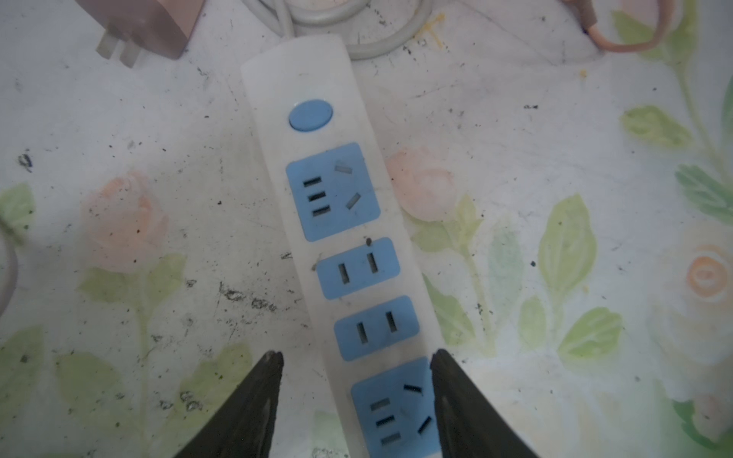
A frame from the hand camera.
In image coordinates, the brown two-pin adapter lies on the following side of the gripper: left.
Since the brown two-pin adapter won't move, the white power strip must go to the left in the image to meet it.
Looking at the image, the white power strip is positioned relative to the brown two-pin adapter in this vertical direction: down.
